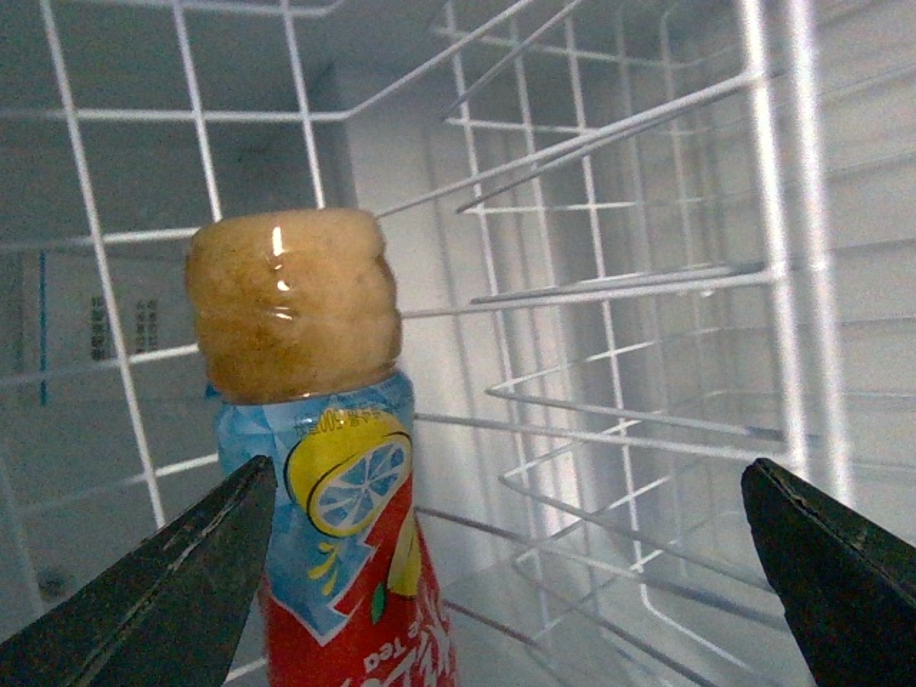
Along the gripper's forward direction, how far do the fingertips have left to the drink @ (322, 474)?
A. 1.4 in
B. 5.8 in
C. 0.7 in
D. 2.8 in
A
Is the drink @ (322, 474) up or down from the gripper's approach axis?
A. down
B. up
A
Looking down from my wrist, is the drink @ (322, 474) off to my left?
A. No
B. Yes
B
